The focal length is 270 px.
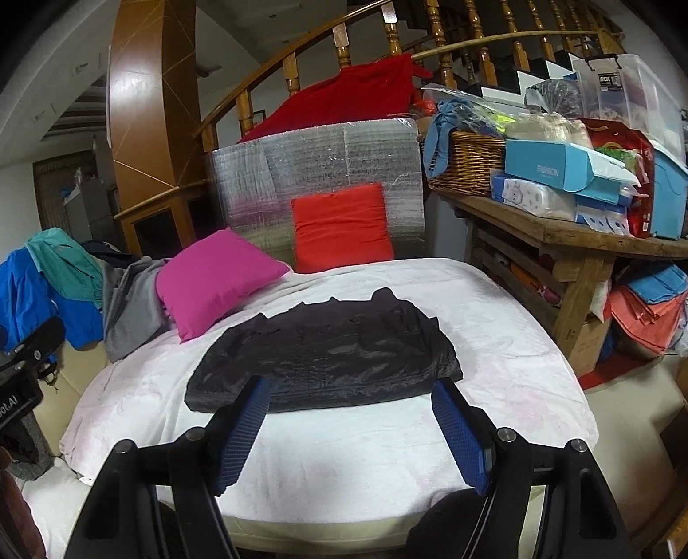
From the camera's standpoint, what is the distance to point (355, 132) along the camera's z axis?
1.108 metres

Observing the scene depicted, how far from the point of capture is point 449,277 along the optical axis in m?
0.832

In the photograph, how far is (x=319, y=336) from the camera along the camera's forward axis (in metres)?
0.531

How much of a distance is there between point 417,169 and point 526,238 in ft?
2.348

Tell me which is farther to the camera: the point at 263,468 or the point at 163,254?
the point at 163,254

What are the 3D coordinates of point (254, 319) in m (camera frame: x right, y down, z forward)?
(-0.233, 0.102, 0.680)

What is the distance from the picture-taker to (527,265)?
837 millimetres

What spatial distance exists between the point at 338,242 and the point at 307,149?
1.538 ft

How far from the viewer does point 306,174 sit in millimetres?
1207

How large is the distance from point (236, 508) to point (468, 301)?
72.2cm

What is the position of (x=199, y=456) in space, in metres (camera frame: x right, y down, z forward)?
(-0.044, 0.052, 0.061)

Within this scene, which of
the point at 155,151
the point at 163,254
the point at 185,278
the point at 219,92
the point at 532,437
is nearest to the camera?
the point at 532,437

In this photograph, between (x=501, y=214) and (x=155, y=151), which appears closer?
(x=501, y=214)

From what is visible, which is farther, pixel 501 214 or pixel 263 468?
pixel 501 214

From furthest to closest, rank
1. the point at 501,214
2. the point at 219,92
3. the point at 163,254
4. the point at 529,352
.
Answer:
the point at 219,92, the point at 163,254, the point at 501,214, the point at 529,352

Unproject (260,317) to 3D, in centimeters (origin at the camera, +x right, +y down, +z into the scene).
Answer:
(-22.1, 9.7, 69.1)

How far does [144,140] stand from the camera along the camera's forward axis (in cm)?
89.8

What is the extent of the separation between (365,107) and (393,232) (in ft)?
2.035

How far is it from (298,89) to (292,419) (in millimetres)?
1372

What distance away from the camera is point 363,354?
1.557 ft

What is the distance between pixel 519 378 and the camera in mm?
428

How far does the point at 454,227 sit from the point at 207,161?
1.287 metres

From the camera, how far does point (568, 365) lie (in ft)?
1.425
